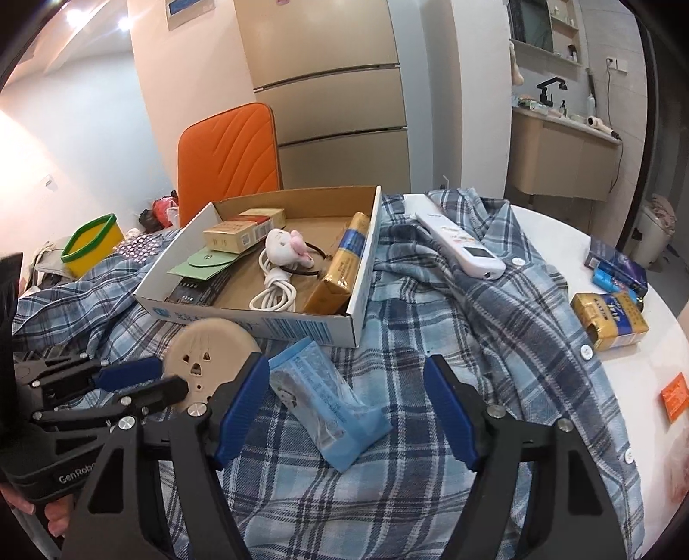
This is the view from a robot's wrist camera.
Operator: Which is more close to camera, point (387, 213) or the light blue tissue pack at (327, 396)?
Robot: the light blue tissue pack at (327, 396)
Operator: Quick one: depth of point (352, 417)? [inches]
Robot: 4.9 in
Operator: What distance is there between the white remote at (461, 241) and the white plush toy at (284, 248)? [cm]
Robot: 15.7 cm
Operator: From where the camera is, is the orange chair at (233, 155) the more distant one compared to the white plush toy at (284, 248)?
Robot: yes
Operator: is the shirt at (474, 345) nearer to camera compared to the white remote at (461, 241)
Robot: yes
